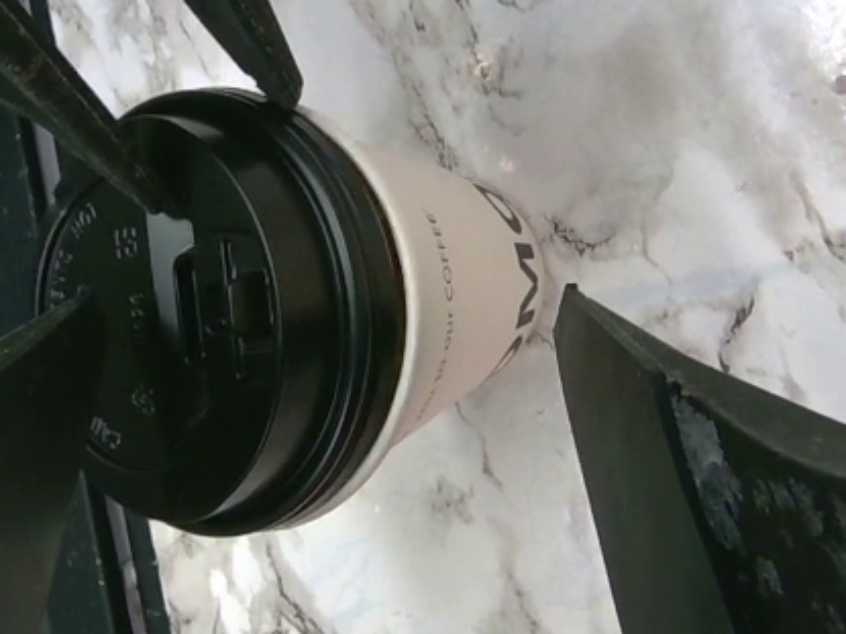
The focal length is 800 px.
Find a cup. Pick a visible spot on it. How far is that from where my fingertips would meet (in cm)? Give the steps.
Where the fingertips would meet: at (327, 320), depth ≈ 14.9 cm
Cup: at (335, 286), depth ≈ 13.7 cm
Forward = object depth - fingertip depth = 13.7 - 14.9 = -1.2 cm
Right of the fingertips ≈ 0.2 cm
Down from the fingertips ≈ -0.7 cm
Distance = √(forward² + right² + down²) = √((-1.2)² + 0.2² + (-0.7)²) = 1.4 cm
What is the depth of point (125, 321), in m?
0.159
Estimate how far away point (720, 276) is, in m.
0.218
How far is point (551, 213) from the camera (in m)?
0.243
